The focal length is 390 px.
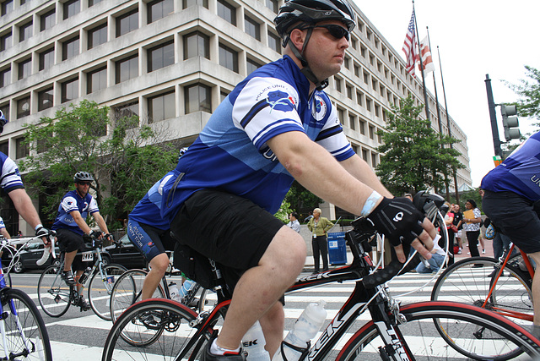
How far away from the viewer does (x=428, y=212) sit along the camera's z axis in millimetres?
1458

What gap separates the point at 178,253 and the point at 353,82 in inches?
1850

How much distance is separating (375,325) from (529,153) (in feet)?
8.18

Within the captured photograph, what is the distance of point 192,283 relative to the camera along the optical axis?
4.34 m

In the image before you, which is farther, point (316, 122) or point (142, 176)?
point (142, 176)

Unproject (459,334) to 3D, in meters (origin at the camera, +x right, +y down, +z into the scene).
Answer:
(1.04, 0.85, 2.13)

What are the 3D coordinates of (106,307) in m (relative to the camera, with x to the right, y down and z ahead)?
(-2.58, 2.00, 6.12)

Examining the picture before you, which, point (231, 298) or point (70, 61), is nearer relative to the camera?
point (231, 298)

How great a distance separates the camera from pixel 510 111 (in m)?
10.1

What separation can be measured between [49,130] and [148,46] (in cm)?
1071

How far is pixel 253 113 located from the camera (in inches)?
62.9

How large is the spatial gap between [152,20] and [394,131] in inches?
888

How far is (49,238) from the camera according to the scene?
138 inches

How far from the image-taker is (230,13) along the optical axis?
30.6 m

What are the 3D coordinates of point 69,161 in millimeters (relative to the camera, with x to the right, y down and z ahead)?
(-11356, -1100, 21922)

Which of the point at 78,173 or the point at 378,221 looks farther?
the point at 78,173

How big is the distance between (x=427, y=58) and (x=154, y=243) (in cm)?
2593

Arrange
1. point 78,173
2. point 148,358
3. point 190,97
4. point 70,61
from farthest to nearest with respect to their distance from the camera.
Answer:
point 70,61 → point 190,97 → point 78,173 → point 148,358

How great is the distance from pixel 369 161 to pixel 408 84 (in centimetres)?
2640

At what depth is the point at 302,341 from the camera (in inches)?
67.8

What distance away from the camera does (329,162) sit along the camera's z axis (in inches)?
60.7

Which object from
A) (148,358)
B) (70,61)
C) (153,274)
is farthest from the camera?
(70,61)

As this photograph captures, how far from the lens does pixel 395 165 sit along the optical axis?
34.3 m
